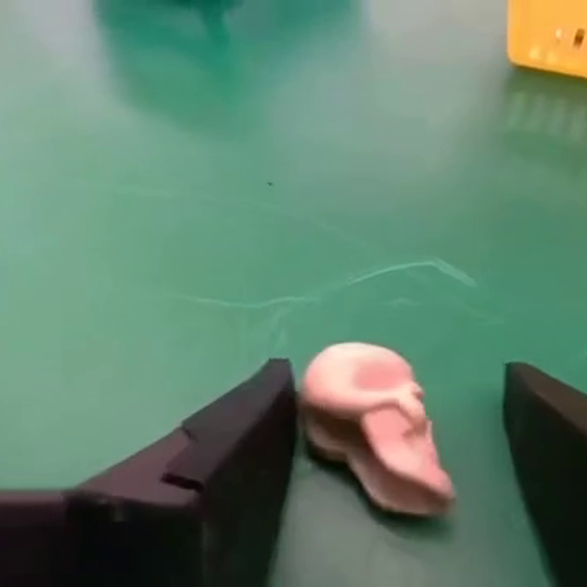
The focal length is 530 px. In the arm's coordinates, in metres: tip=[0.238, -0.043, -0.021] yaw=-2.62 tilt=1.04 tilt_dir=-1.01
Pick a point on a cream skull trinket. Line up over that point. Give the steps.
Cream skull trinket: at (374, 426)
Where the gripper would land: (404, 385)
Offset right in the image: about -0.007 m
Offset up in the image: about -0.016 m
Image right, in the arm's axes = (cos(yaw), sin(yaw)) = (cos(-2.62), sin(-2.62)) = (-0.867, -0.498)
Image up, in the arm's axes = (-sin(yaw), cos(yaw)) = (0.498, -0.867)
Move = offset right * image right + offset up * image up = -0.007 * (-0.867, -0.498) + (-0.016) * (0.498, -0.867) = (-0.002, 0.017) m
Target = tip + move = (0.238, -0.043) + (-0.002, 0.017) = (0.236, -0.026) m
Distance to move = sqrt((-0.002)^2 + 0.017^2) = 0.017 m
Already lined up (within 0.02 m)? 0.017 < 0.02, so yes
